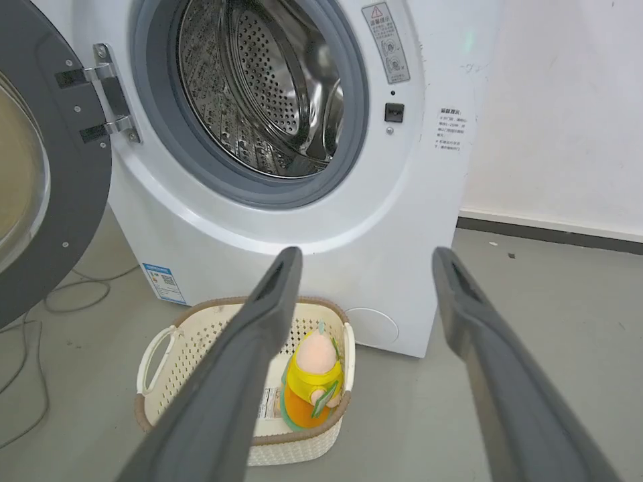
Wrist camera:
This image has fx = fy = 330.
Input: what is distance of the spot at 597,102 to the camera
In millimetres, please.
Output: 676 millimetres
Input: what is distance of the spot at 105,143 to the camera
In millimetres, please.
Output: 514 millimetres
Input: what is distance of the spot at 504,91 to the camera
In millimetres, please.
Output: 734 millimetres
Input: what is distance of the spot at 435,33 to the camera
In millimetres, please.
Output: 311 millimetres
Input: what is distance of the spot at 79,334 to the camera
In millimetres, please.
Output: 777 millimetres
